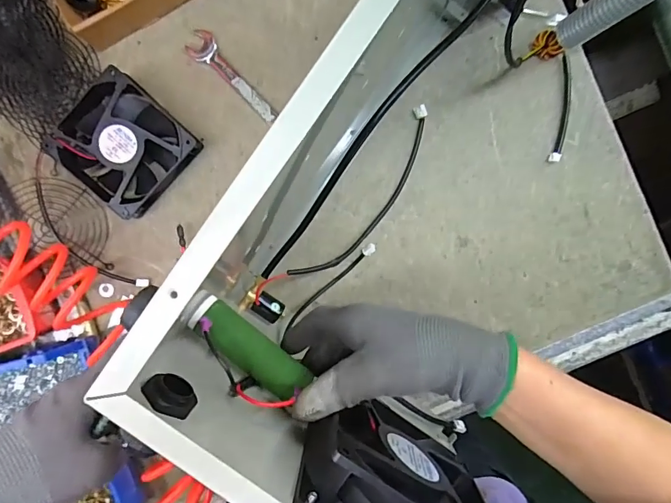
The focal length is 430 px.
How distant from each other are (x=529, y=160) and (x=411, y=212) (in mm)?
149

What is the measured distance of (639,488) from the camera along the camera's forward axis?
25.1 cm

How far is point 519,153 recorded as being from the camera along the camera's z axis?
505mm

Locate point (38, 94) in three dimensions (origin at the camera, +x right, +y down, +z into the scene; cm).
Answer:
(-34.1, -18.0, 49.8)

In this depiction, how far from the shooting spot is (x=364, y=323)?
28.4 cm

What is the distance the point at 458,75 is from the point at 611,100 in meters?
0.40

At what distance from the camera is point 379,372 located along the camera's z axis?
256mm

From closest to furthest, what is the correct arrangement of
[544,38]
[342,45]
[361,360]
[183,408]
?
[342,45], [183,408], [361,360], [544,38]

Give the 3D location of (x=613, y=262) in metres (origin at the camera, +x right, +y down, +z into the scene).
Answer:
(0.327, 0.013, 0.510)

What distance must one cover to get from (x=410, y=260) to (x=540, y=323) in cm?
17.2

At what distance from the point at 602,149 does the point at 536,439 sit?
14.68 inches

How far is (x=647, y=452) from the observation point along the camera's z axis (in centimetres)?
24.1

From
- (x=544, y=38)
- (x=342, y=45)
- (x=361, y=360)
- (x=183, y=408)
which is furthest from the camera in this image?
(x=544, y=38)

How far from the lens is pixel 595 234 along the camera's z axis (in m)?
0.51

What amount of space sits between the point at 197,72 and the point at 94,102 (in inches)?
4.66

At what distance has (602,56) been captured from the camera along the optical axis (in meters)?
0.70

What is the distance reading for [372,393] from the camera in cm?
25.9

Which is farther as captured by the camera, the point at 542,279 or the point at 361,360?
the point at 542,279

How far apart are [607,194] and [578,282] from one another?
0.354 ft

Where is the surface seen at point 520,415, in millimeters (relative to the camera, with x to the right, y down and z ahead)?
(117, 104, 274)

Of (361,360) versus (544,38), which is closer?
(361,360)

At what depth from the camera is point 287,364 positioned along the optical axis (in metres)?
0.31

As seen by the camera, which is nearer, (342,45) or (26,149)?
(342,45)
